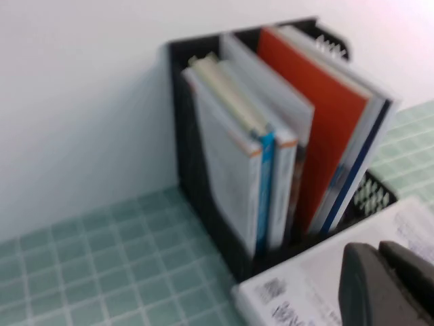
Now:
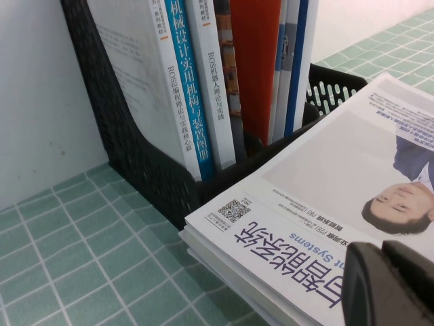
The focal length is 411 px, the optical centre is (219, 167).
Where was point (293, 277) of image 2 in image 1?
out of view
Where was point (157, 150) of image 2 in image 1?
[227, 219]
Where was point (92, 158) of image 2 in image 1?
[168, 177]
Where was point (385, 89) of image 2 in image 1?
[409, 210]
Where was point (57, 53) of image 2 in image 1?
[164, 111]
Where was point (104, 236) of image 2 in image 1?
[172, 256]
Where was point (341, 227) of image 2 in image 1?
out of view
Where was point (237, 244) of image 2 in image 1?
[272, 318]
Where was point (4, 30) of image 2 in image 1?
[131, 97]
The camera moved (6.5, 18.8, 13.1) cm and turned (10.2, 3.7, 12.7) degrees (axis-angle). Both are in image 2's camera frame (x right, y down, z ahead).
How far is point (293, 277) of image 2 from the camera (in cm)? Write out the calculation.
Same point in image 1: out of view, so can't triangulate
Depth ~ 28.6 cm
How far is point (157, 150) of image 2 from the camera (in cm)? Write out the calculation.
Same point in image 1: (227, 219)
Lens distortion: small
Without the rotation = (227, 219) rotated by (-10.2, -3.7, -12.7) degrees = (220, 295)
Disparity in y = 295 - 150 = 145 px
Pixels from centre = 295 - 167 = 128 px
Depth = (focal length * move down - pixels from centre * move ahead) / disparity = (411 * 18.8 - 128 * 13.1) / 145 = (7726.8 - 1676.8) / 145 = 6050 / 145 = 41.7 cm
